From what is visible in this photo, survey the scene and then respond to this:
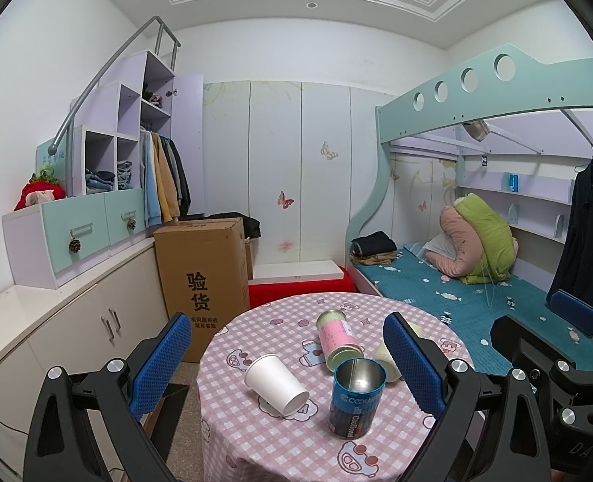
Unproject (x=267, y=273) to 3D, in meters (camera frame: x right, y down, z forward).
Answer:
(-0.200, 0.228, 1.710)

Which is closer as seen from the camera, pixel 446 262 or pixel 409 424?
pixel 409 424

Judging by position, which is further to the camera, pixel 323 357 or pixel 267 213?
pixel 267 213

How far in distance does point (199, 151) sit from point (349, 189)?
117.3 cm

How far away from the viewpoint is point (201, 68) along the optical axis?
149.9 cm

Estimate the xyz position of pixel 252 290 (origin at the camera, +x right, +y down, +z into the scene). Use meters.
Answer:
(-0.286, 0.323, 1.557)

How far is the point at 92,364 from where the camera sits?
1.678 ft

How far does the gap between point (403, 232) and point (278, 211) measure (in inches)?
42.96

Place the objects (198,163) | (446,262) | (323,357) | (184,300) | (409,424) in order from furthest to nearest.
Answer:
(198,163) > (446,262) > (184,300) > (323,357) > (409,424)

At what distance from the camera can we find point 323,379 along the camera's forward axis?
1.250 ft

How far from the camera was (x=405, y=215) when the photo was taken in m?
1.962

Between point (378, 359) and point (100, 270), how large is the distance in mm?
948

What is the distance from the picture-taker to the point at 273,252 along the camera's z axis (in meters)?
1.912

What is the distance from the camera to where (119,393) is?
4.9 centimetres

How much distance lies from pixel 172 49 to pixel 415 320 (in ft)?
7.802

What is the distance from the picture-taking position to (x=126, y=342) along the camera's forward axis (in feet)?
2.492

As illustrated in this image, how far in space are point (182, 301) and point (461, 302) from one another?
4.969 ft

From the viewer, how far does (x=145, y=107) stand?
1.154 m

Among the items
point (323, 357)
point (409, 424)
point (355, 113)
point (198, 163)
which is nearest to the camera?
point (409, 424)

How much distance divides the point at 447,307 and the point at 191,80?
7.353 feet

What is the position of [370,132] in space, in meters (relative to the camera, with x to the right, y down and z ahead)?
(0.601, -0.872, 1.781)

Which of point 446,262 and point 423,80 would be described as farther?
point 423,80

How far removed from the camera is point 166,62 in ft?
4.625
